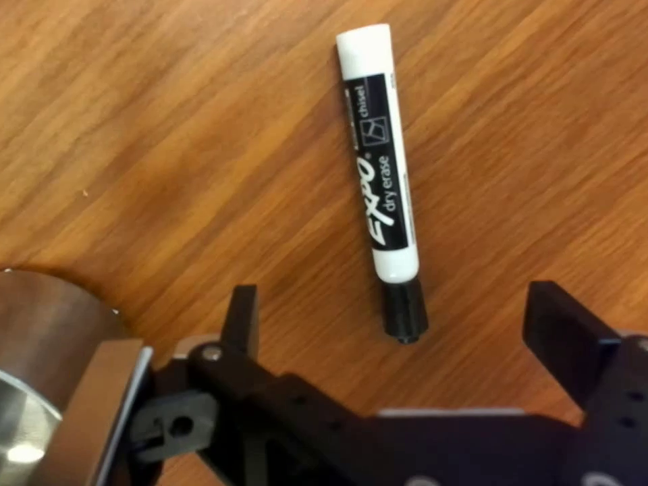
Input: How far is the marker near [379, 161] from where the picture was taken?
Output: approx. 18.8 centimetres
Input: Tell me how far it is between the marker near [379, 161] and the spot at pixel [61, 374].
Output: approx. 13.0 centimetres
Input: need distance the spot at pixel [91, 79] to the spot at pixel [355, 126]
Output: approx. 9.8 centimetres
